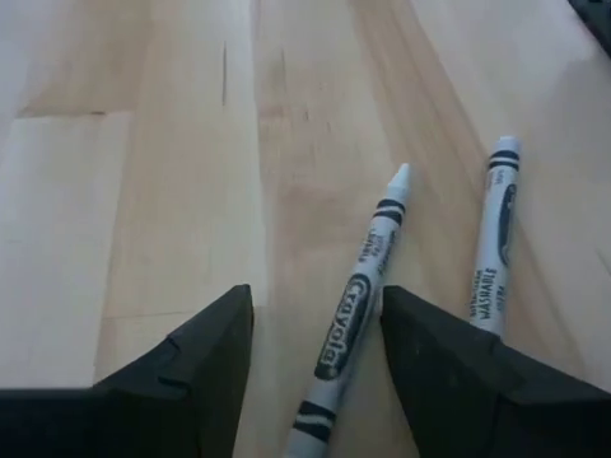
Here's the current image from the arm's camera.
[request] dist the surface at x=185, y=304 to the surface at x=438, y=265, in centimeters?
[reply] Best guess: 7.1 centimeters.
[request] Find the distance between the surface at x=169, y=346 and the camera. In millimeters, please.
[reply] Looks like 69 millimeters.
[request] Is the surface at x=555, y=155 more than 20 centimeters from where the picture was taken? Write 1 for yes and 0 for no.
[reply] 0
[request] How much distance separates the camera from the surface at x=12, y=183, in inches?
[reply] Estimated at 5.0 inches.
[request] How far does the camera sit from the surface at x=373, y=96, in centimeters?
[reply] It's roughly 15.3 centimeters from the lens.
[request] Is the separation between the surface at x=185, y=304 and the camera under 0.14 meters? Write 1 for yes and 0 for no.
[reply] 1
